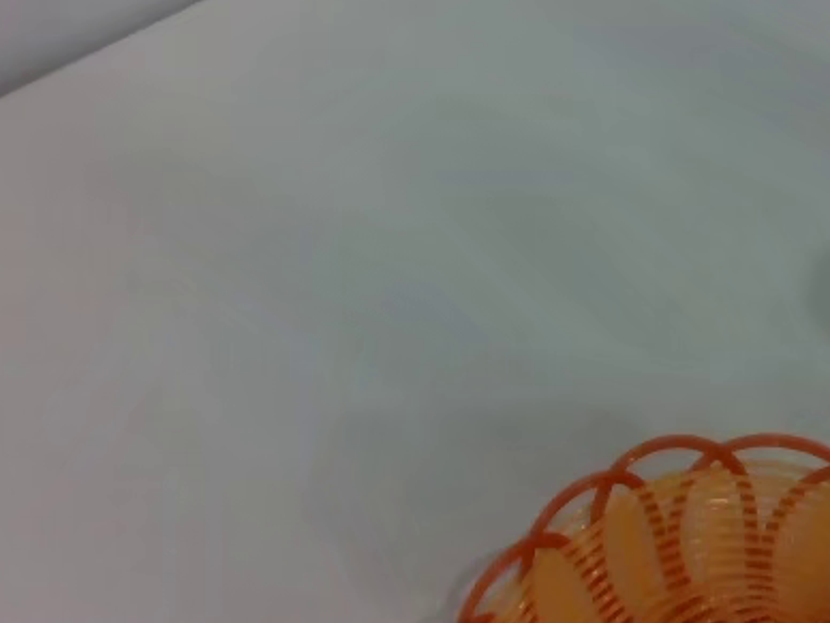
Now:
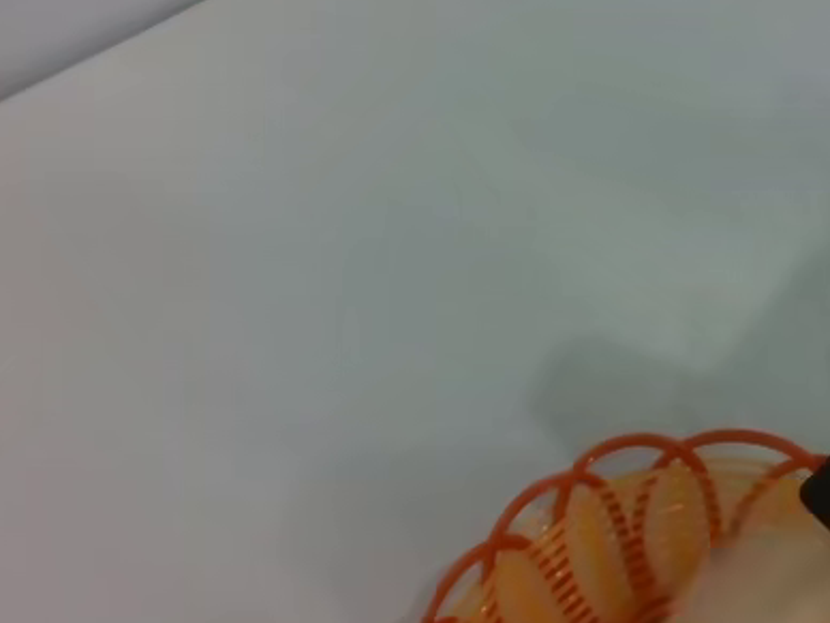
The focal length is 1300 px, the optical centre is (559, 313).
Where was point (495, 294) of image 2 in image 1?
[534, 283]
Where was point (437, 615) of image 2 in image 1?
[475, 612]
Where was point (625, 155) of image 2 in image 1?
[668, 145]
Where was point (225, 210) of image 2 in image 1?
[269, 191]
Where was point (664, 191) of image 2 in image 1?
[705, 183]
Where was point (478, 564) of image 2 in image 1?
[516, 561]
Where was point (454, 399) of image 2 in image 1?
[492, 389]
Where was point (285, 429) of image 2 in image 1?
[324, 414]
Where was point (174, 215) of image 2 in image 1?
[218, 194]
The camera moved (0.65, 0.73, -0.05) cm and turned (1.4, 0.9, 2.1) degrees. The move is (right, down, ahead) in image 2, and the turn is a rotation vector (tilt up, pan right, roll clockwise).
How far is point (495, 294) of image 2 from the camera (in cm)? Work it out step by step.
Match in image 1: (534, 283)
Lens distortion: small
Corrected for the turn = (534, 283) rotated by (-1.4, -0.9, -2.1) degrees = (513, 316)
Disparity in y = 316 - 294 = 22 px
Pixels from centre = 316 - 313 = 3 px
Depth = (focal length · move down - pixels from centre · move ahead) / disparity = (1300 · 0.73 - 3 · (-0.05)) / 22 = (949 - (-0.15)) / 22 = 949.15 / 22 = 43.1 cm
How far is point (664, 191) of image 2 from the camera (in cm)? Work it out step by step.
Match in image 1: (705, 183)
Lens distortion: small
Corrected for the turn = (705, 183) rotated by (-1.4, -0.9, -2.1) degrees = (680, 210)
Disparity in y = 210 - 191 = 19 px
Pixels from centre = 210 - 313 = -103 px
Depth = (focal length · move down - pixels from centre · move ahead) / disparity = (1300 · 0.73 - (-103) · (-0.05)) / 19 = (949 - 5.15) / 19 = 943.85 / 19 = 49.7 cm
